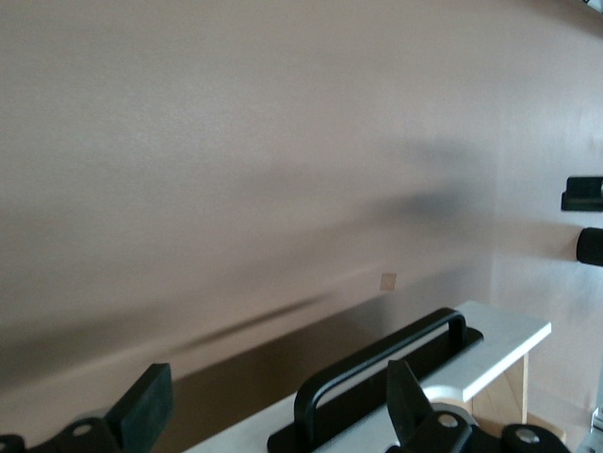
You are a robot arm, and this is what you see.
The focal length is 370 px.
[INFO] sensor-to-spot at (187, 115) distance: 29.9cm
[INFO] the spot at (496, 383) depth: 39.7cm
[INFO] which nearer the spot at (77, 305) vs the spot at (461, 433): the spot at (461, 433)
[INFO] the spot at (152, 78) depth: 28.0cm
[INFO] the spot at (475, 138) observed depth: 56.6cm
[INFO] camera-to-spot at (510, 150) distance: 64.0cm
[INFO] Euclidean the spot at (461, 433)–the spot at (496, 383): 36.1cm
